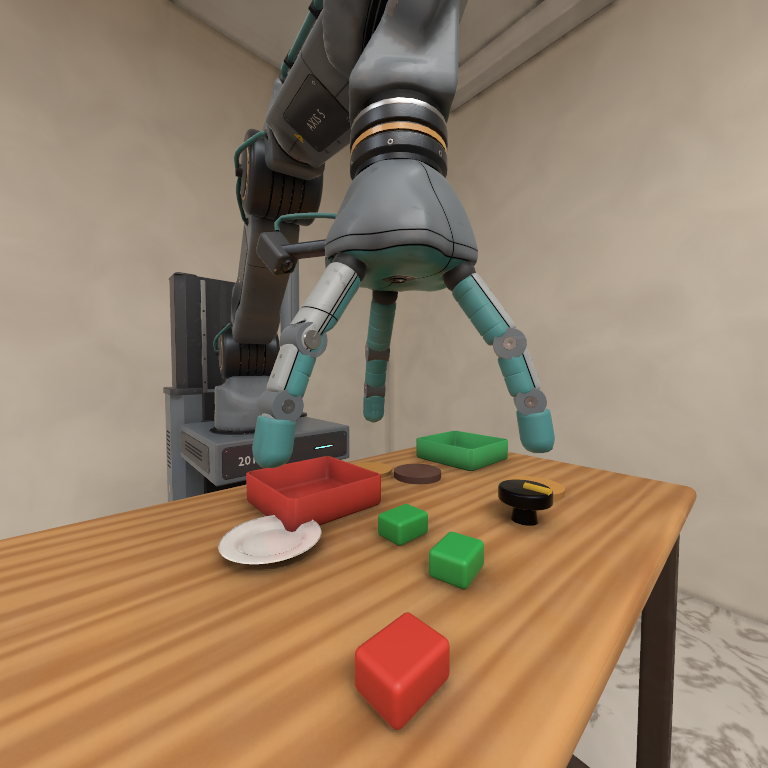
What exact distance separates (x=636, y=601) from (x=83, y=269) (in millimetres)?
2248

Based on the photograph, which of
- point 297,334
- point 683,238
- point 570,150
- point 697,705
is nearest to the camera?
point 297,334

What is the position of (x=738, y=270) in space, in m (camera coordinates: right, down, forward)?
(1.465, -0.469, 1.401)

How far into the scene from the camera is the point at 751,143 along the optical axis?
4.477 feet

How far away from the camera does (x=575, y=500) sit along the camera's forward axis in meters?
0.522

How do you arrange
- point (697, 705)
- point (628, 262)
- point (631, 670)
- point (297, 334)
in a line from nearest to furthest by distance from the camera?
point (297, 334)
point (697, 705)
point (631, 670)
point (628, 262)

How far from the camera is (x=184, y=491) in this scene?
0.842 metres

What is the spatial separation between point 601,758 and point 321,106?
59.41 inches

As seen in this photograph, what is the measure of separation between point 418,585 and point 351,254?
29.5 cm

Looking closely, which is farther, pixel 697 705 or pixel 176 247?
pixel 176 247

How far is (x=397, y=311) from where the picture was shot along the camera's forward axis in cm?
288.8

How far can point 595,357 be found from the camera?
1.796 meters

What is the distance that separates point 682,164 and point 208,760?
2.288m

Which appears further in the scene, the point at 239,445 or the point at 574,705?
the point at 239,445

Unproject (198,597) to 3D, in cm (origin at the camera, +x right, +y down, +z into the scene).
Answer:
(-16.4, 18.9, 30.0)

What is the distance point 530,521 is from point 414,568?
0.185 metres

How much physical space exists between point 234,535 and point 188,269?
197.3 cm

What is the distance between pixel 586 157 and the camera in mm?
1801

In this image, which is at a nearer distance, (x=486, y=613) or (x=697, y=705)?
(x=486, y=613)

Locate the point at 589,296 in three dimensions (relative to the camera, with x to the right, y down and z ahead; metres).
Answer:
(1.096, -0.467, 1.809)

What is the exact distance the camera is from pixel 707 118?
4.778 feet

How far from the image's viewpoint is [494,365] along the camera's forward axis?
223.2cm

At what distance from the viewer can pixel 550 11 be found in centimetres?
178.1
